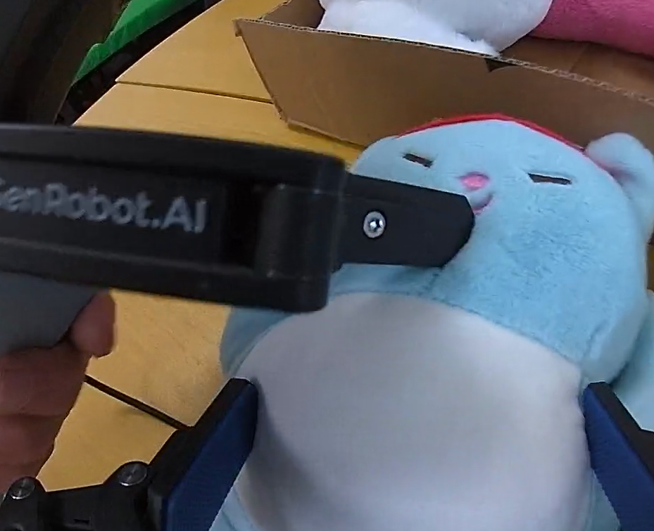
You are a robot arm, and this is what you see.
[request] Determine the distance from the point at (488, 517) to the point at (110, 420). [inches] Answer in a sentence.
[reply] From the point at (488, 517) to the point at (110, 420) it is 8.4 inches.
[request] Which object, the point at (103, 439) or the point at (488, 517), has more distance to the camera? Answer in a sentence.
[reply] As for the point at (103, 439) and the point at (488, 517), the farther away is the point at (103, 439).
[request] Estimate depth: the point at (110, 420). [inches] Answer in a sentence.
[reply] The photo places the point at (110, 420) at a depth of 8.5 inches.
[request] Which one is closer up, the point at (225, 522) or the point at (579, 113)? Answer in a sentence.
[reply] Between the point at (225, 522) and the point at (579, 113), the one closer to the camera is the point at (225, 522).
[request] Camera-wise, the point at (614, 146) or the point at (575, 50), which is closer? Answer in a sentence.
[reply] Of the point at (575, 50) and the point at (614, 146), the one nearer the lens is the point at (614, 146).
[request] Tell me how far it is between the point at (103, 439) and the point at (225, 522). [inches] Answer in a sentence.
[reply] The real-world distance between the point at (103, 439) and the point at (225, 522) is approximately 5.3 inches.
